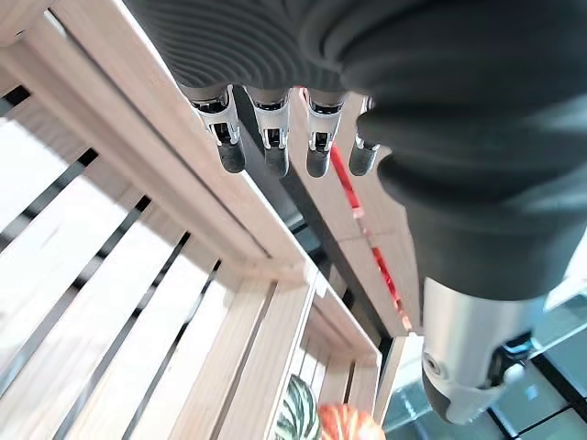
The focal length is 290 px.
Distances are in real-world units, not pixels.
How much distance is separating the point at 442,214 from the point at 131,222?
38.8cm

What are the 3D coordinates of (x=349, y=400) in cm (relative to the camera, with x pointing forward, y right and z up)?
(74.5, 12.6, -42.0)

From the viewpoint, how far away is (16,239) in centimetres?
27.0

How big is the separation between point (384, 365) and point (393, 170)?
844 mm

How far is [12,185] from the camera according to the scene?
0.881 feet

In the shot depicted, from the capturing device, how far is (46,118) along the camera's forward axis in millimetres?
290

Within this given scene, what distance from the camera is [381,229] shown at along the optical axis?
0.436m

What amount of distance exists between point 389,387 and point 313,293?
489mm

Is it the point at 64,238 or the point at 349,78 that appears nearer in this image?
the point at 349,78

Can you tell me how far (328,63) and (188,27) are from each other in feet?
0.107

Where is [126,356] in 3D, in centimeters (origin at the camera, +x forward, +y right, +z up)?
(35.3, -21.5, -14.5)

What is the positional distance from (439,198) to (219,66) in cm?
6.6

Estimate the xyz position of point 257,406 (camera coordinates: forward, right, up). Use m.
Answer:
(0.367, -0.056, -0.215)

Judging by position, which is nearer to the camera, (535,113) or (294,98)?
(535,113)

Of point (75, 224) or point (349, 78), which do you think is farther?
point (75, 224)

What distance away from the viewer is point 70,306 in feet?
1.001

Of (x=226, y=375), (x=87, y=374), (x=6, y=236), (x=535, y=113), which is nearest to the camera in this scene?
(x=535, y=113)

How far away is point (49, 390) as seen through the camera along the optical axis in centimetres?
28.8

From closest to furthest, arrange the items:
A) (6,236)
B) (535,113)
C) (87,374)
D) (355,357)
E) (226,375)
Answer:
(535,113) → (6,236) → (87,374) → (226,375) → (355,357)

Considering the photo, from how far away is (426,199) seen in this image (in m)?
0.061

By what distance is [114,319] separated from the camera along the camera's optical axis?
34.2 cm

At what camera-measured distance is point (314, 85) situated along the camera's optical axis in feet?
0.265

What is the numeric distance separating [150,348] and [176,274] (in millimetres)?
101
